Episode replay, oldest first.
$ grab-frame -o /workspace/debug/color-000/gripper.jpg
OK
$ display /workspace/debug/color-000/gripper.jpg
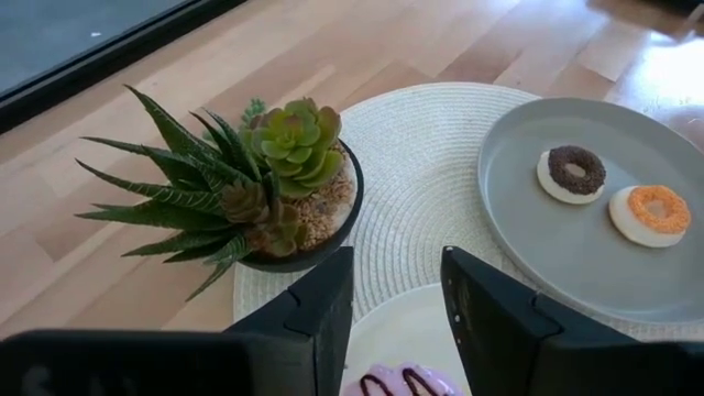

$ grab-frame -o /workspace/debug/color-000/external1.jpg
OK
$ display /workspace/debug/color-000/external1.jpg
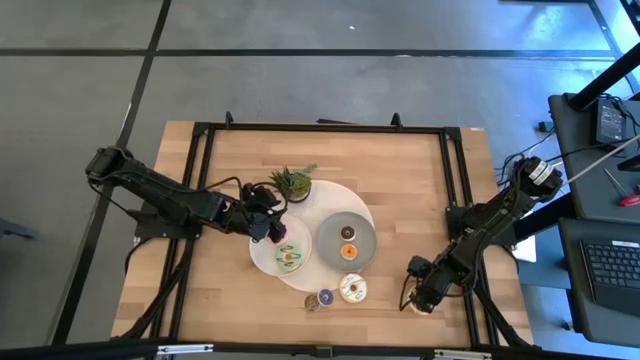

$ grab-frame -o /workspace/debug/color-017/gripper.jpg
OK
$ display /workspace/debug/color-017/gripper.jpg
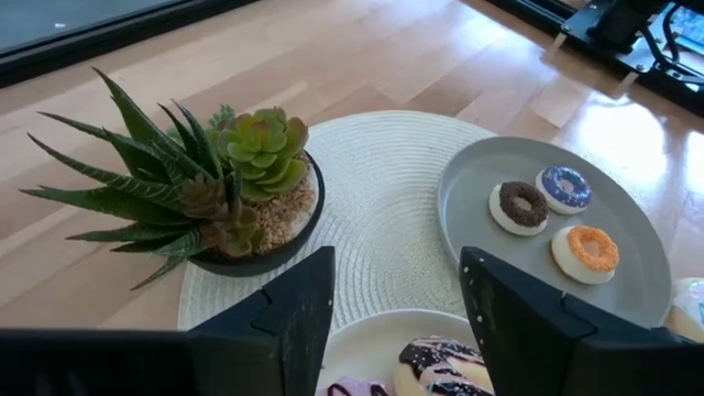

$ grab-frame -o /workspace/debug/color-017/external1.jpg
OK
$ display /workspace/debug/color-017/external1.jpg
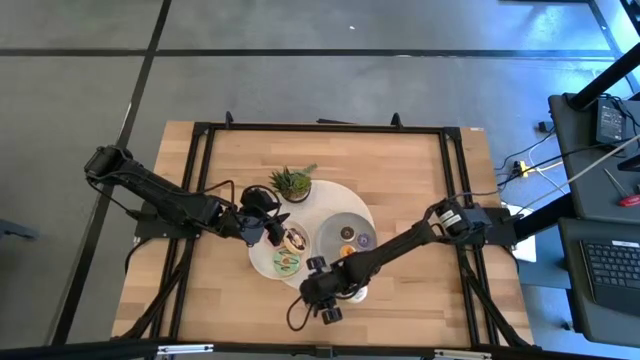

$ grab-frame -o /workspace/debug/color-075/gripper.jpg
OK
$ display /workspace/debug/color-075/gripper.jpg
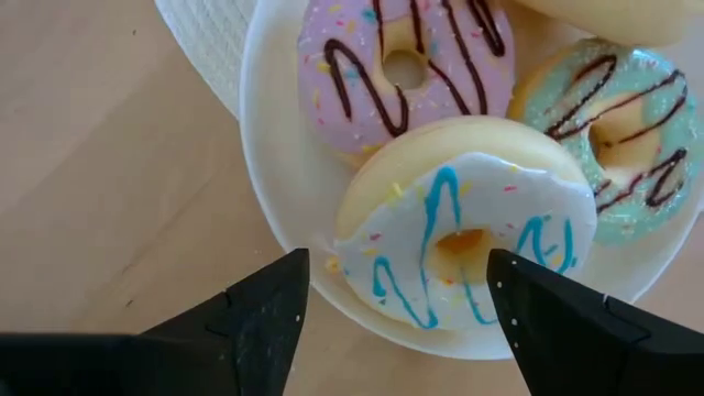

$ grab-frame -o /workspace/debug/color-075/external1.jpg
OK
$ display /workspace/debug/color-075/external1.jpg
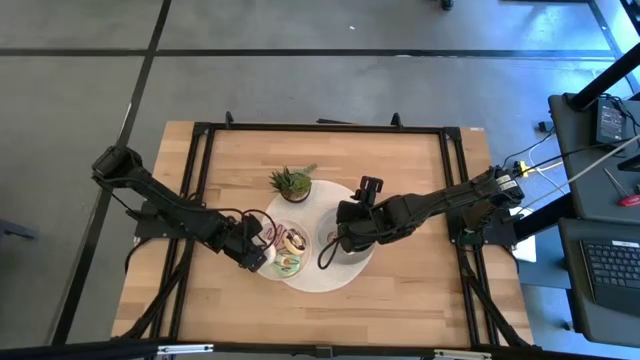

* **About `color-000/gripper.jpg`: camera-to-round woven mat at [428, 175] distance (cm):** 30
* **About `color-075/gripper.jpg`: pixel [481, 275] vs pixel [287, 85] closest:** pixel [481, 275]
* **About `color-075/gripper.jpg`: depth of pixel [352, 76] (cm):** 12
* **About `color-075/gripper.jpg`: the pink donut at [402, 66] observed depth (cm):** 14
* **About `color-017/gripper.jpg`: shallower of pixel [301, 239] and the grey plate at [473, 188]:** pixel [301, 239]
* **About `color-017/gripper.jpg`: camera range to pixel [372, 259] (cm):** 27
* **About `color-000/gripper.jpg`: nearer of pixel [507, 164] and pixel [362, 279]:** pixel [362, 279]
